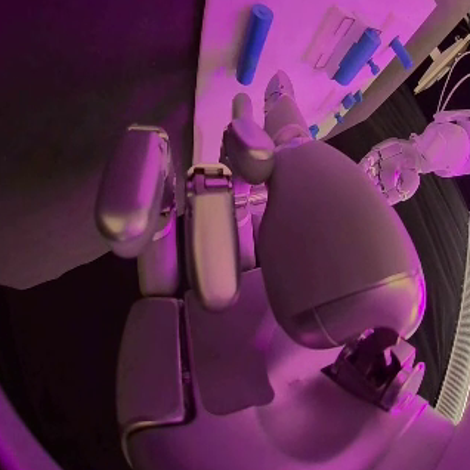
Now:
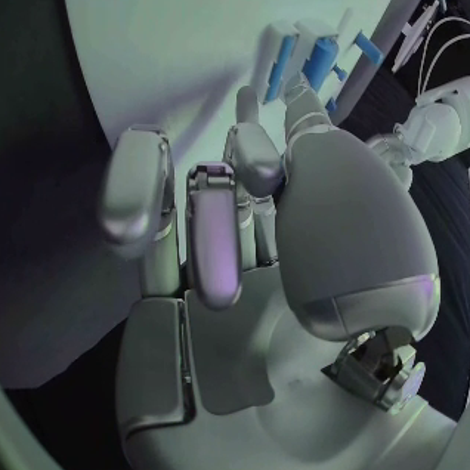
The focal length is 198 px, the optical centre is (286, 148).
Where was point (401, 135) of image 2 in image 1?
[415, 143]
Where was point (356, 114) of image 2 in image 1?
[373, 120]
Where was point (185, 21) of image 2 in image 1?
out of view
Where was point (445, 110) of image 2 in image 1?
[458, 130]
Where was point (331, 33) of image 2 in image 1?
[377, 28]
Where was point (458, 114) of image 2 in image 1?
[469, 138]
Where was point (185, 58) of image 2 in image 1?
[276, 4]
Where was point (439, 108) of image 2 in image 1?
[453, 127]
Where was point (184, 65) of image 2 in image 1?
[273, 9]
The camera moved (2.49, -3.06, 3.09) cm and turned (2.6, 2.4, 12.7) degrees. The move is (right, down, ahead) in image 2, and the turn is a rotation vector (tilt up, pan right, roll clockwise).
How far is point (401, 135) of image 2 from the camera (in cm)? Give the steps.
Match in image 1: (415, 143)
Lens distortion: too large to triangulate
Depth: about 34.9 cm
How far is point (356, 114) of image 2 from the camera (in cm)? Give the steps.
Match in image 1: (373, 120)
Lens distortion: too large to triangulate
Depth: about 149.3 cm
